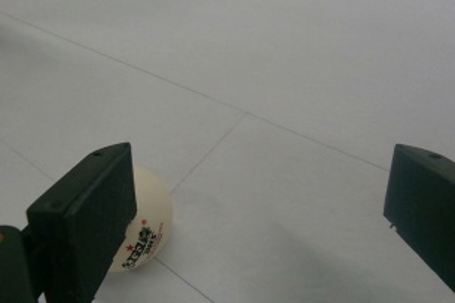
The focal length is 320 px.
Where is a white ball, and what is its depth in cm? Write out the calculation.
Position in the image: (147, 230)
Opposite edges: (136, 266), (157, 178)
Apparent span = sqrt((157 - 136)^2 + (266 - 178)^2) = 90 px
Real span ≈ 3.3 cm
Depth = focal length * real span / apparent span = 320 * 3.3 / 90 = 11.7 cm
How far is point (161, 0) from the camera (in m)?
0.298
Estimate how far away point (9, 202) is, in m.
0.157
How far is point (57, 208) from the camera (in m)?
0.059
